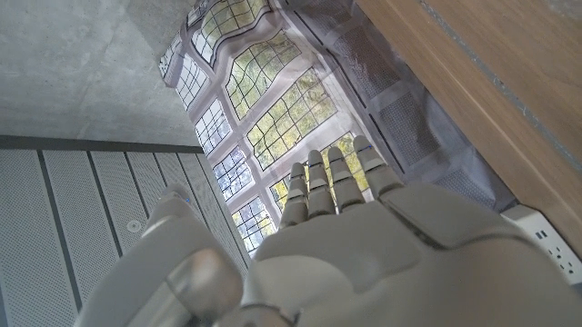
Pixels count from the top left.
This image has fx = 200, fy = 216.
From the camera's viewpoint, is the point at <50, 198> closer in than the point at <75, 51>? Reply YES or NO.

NO.

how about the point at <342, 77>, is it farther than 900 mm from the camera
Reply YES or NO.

NO.

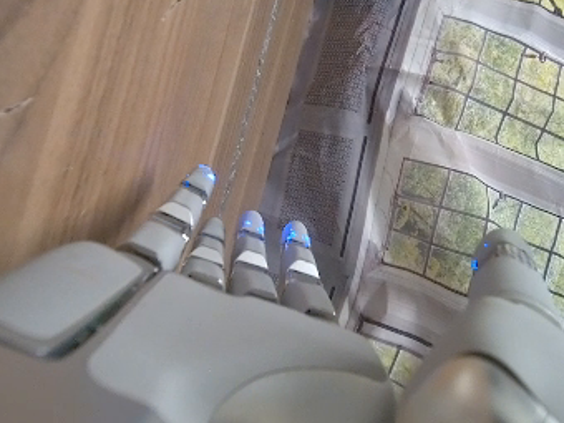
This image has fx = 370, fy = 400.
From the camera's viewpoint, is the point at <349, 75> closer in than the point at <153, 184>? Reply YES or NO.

NO.

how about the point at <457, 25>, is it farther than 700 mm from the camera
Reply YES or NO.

NO.

